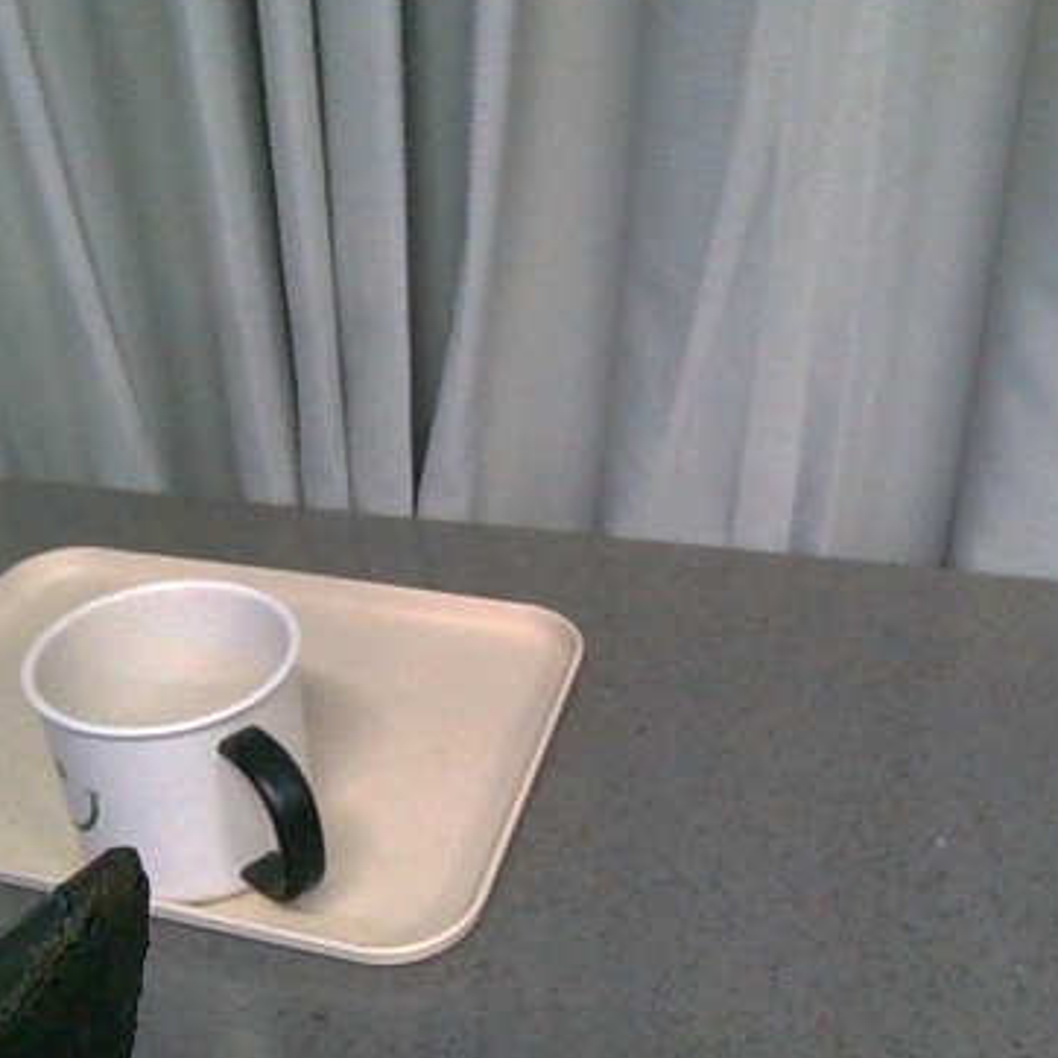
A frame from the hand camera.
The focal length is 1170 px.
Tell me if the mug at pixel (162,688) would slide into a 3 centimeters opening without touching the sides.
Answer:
no
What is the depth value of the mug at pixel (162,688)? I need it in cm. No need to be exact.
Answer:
It's roughly 45 centimeters from the lens.
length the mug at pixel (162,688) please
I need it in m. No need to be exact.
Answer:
around 0.12 meters
